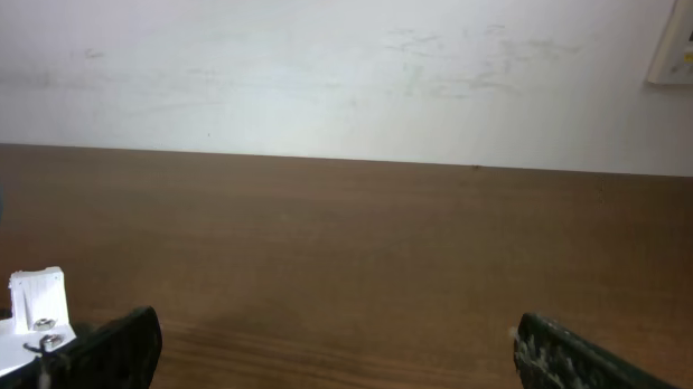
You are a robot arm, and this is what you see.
> Does the gap between the lens and point 167,207 exceed 0.2 m?
Yes.
> Does the gap between the lens and point 349,181 exceed 0.3 m?
Yes.
> Does the gap between the lens and point 421,124 exceed 1 m?
No.
> Does the gap between the lens and point 580,51 exceed 0.32 m?
Yes.
> Does the gap between the lens and point 340,69 exceed 0.8 m?
No.
> Does the gap between the lens and point 477,225 exceed 0.7 m?
No.
